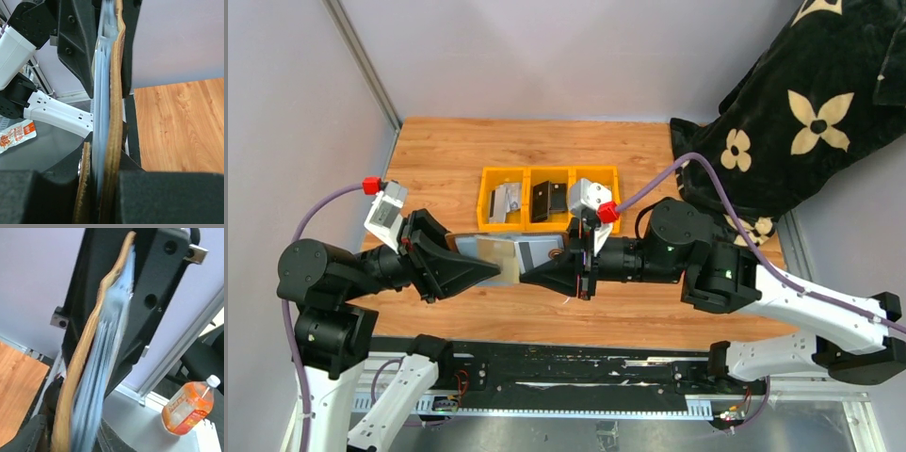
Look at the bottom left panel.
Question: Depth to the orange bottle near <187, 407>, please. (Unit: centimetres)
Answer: 87 cm

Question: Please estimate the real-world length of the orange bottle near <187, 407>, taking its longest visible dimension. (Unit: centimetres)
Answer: 21 cm

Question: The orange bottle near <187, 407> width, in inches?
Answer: 4 in

